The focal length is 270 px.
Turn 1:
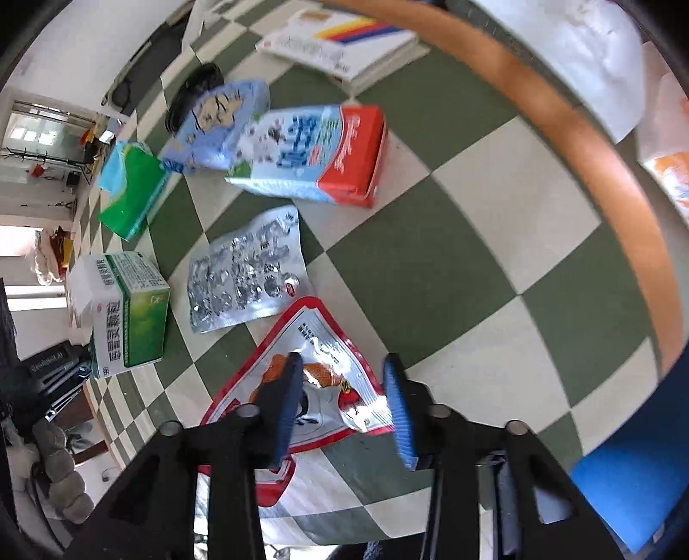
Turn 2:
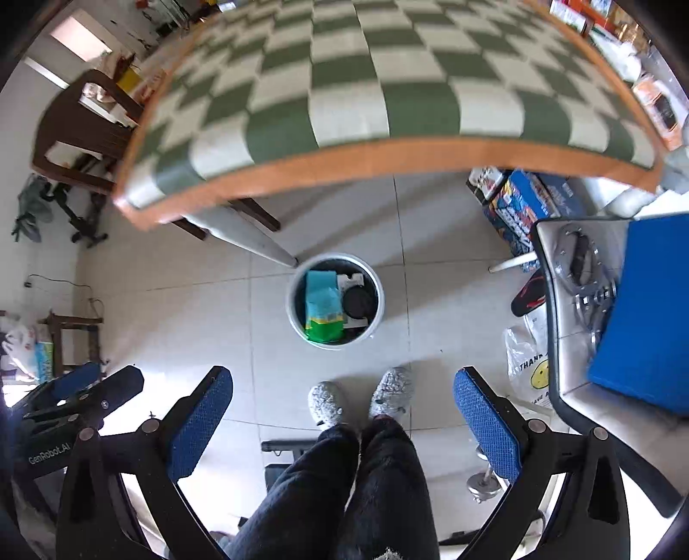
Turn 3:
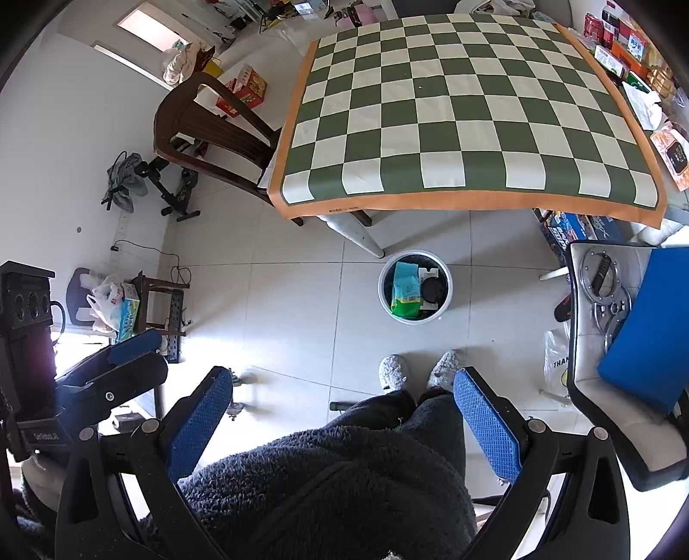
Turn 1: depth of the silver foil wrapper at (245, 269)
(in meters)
0.142m

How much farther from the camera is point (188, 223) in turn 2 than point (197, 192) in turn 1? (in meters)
0.761m

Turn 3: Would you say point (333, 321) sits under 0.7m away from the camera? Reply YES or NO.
NO

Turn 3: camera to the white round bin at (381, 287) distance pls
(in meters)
0.900m

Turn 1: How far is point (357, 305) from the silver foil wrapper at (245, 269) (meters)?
0.067m

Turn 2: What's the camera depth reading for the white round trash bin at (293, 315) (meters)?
0.685m

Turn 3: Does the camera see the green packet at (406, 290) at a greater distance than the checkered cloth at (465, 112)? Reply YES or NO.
YES

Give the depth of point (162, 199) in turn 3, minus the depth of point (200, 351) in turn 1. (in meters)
1.690m

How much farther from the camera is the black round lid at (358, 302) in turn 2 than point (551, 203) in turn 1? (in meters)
0.619m

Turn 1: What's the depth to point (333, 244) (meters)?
0.133m

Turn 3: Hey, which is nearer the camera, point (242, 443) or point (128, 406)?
point (242, 443)

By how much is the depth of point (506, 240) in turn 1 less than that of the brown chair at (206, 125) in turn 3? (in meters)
0.648m

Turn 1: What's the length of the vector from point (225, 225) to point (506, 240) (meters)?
0.162m

